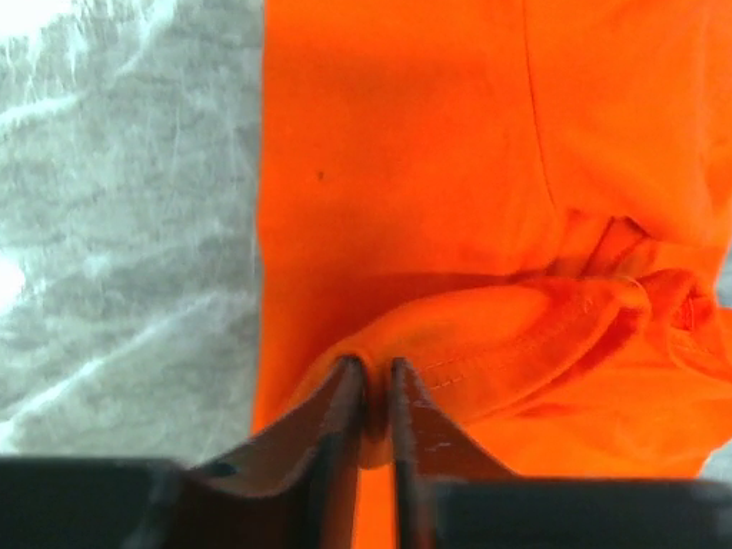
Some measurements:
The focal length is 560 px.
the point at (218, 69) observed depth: 17 cm
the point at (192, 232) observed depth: 18 cm
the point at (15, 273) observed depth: 16 cm
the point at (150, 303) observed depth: 18 cm
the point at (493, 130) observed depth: 19 cm
